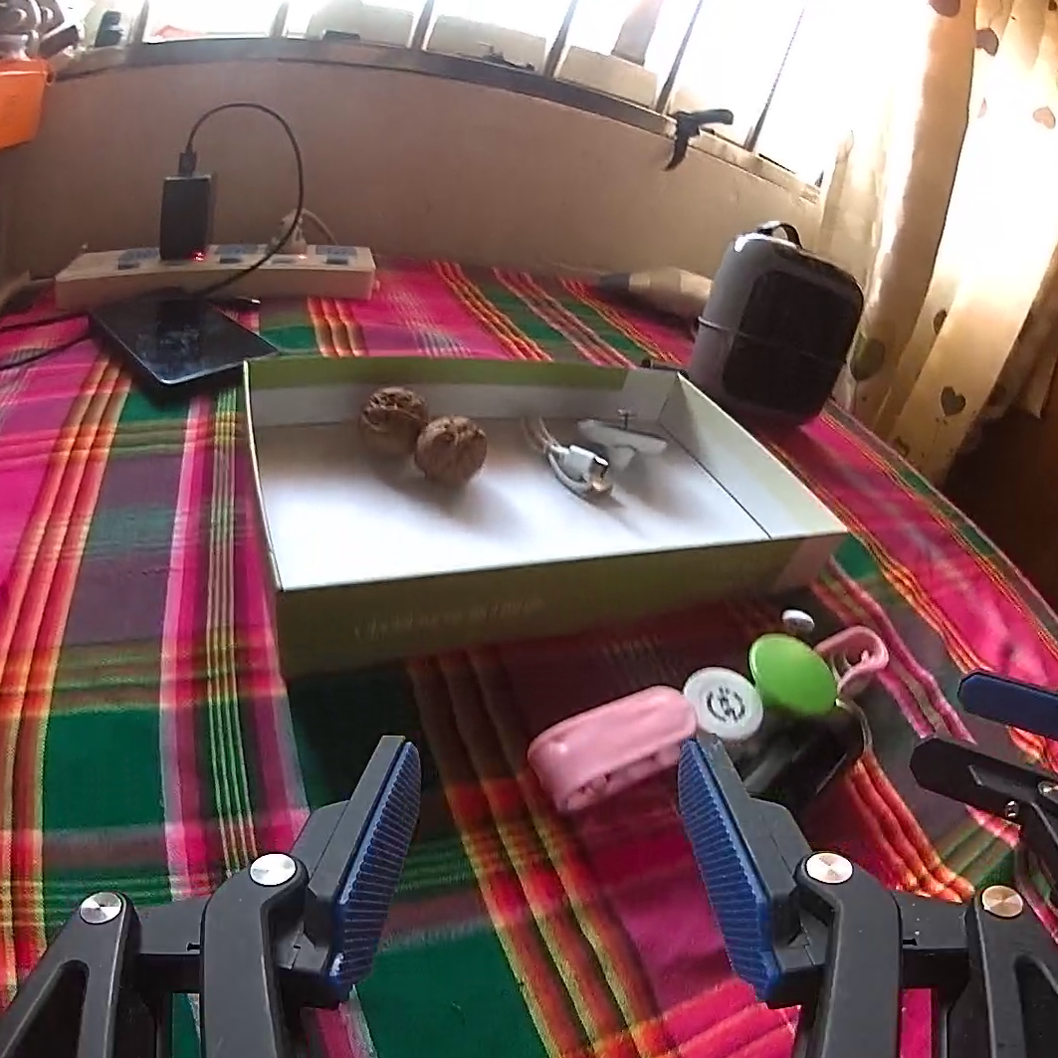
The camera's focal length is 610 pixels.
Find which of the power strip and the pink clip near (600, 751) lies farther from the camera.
the power strip
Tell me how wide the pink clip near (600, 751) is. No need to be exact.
approximately 23 millimeters
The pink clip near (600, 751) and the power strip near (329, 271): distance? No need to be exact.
approximately 399 millimeters
